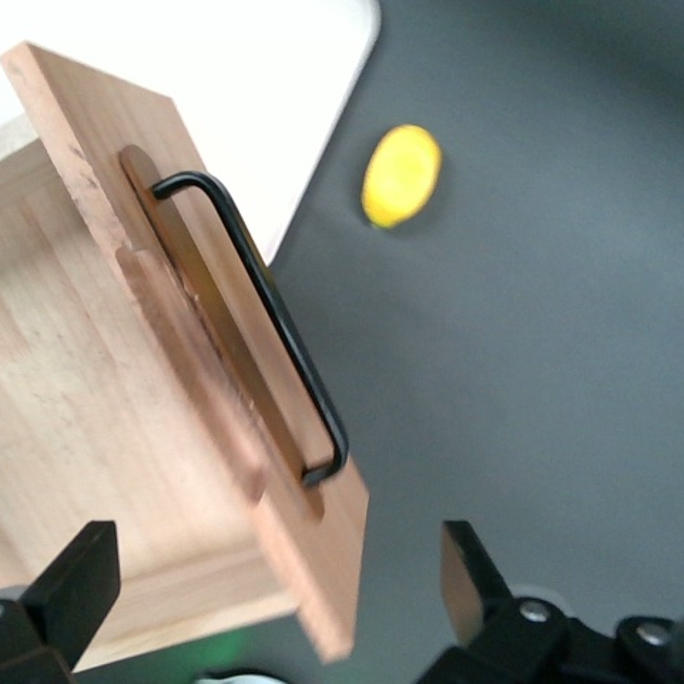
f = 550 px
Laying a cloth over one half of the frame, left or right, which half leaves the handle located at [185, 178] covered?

left

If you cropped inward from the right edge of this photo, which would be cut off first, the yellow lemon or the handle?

the yellow lemon

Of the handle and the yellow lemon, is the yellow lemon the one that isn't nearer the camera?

yes

